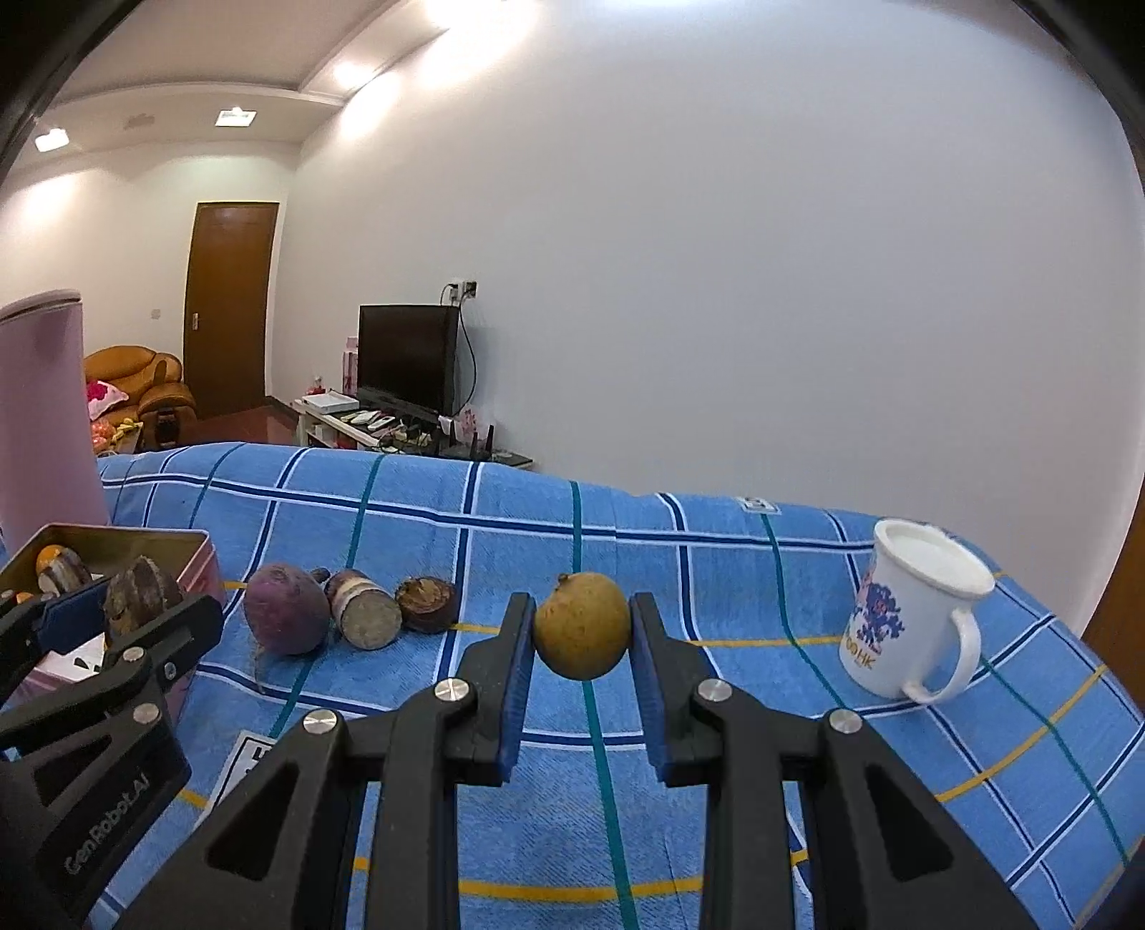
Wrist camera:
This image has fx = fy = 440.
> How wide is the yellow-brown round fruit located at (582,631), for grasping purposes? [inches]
Something like 1.0 inches.
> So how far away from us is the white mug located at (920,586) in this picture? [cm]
Its depth is about 19.6 centimeters.
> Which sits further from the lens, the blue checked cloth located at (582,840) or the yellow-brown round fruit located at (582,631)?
It's the blue checked cloth.
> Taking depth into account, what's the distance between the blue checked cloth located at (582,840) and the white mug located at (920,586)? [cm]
Around 22.5 centimeters.
